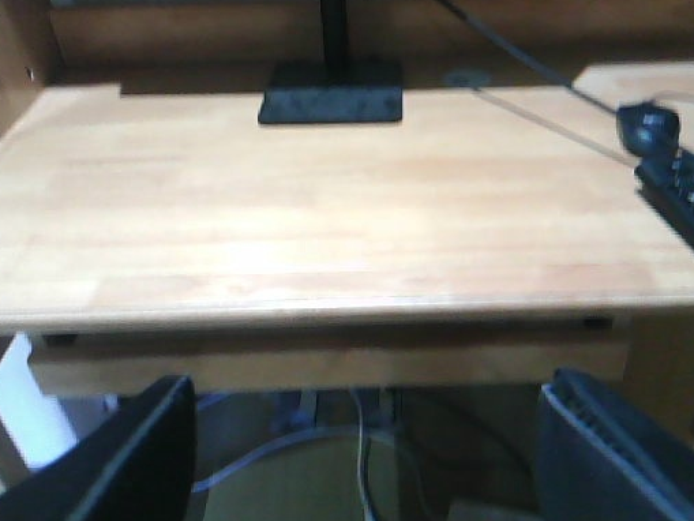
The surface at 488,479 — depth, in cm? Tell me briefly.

124.8 cm.

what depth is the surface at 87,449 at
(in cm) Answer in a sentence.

I'd say 8.8 cm.

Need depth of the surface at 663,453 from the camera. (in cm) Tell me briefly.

Estimated at 8.5 cm.

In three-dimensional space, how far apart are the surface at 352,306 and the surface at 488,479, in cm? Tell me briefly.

83.5 cm

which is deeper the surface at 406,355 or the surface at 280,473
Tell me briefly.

The surface at 280,473, by depth.

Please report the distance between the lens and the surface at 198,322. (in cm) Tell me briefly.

Maybe 55.6 cm.

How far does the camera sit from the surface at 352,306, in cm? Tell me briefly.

Somewhere near 54.4 cm.

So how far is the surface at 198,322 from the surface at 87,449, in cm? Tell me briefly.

Straight line: 47.7 cm.

